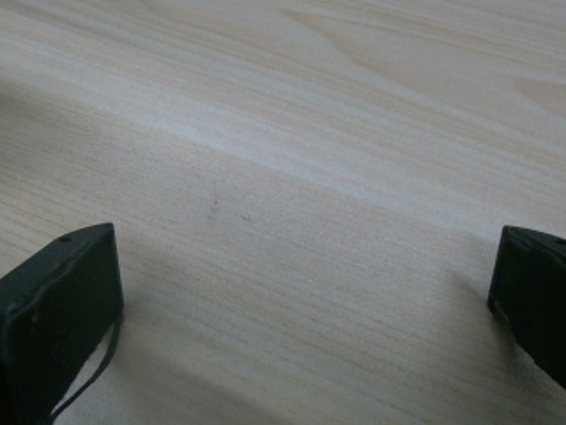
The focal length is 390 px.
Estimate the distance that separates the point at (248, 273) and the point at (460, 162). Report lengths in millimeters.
about 74 mm

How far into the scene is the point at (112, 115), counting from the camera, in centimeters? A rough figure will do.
about 12 cm

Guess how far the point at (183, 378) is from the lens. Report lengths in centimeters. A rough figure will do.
about 9 cm

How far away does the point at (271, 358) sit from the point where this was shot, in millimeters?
about 92 mm

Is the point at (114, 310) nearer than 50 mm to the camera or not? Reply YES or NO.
NO

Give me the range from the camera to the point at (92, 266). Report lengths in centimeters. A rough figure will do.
about 7 cm

